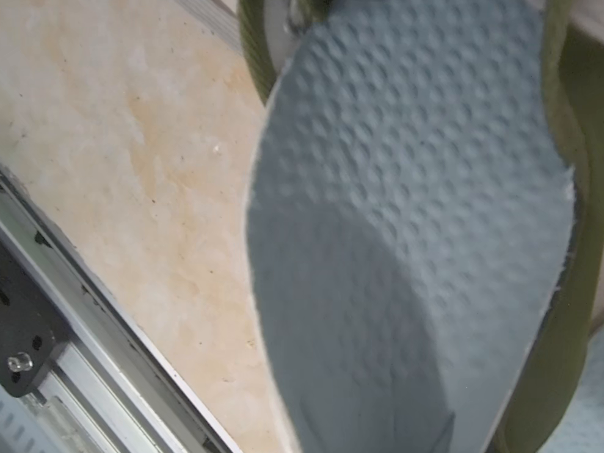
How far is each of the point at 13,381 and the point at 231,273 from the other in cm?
17.4

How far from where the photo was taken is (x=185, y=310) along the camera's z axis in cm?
25.1

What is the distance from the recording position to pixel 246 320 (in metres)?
0.232

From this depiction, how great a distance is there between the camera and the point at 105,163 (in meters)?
0.263

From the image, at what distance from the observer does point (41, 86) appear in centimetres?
27.7

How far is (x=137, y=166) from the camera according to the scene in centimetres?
25.4

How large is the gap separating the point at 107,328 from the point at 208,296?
81mm

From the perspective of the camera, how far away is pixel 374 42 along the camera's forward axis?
82 mm

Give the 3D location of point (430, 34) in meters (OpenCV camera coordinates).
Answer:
(0.025, -0.033, 0.080)

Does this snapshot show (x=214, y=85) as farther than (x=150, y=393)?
No

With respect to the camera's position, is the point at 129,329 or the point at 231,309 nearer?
the point at 231,309

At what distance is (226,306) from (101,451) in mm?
144

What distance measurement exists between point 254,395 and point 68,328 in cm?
12.8

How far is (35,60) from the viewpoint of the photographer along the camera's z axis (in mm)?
277

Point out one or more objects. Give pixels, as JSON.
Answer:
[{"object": "light blue dimpled insole", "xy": [402, 213]}]

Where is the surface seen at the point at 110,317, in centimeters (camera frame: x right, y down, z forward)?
(-11.4, 5.4, 27.7)

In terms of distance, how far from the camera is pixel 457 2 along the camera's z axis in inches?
3.17

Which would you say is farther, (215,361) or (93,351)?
(93,351)
